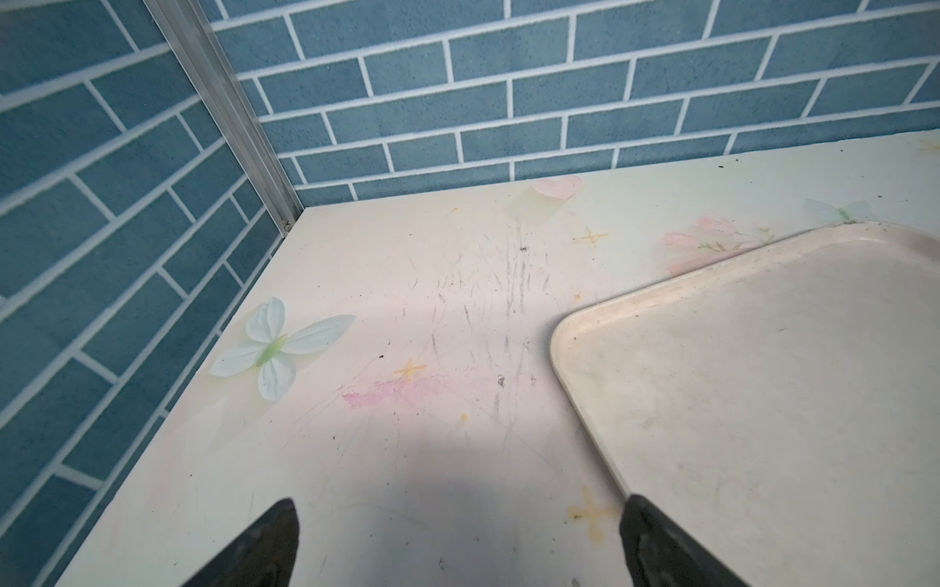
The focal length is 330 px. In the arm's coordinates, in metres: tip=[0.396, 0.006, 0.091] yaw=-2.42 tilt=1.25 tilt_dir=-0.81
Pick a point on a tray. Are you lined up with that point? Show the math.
Tray: at (752, 380)
Where the gripper would land, going straight down: (483, 562)
Gap right in the picture ≈ 0.160 m
Gap up in the picture ≈ 0.076 m
Picture right, in the arm's axes = (cos(yaw), sin(yaw)) = (cos(-2.42), sin(-2.42)) = (-0.751, -0.661)
Picture up, in the arm's axes = (-sin(yaw), cos(yaw)) = (0.661, -0.751)
Move = gap right × picture right + gap up × picture up = 0.160 × (-0.751, -0.661) + 0.076 × (0.661, -0.751) = (-0.070, -0.163) m
Goal = tip + move = (0.396, 0.006) + (-0.070, -0.163) = (0.326, -0.157) m
Length of the move = √((-0.070)² + (-0.163)²) = 0.177 m
Lined up (within 0.02 m)? 0.177 ≥ 0.02, so no
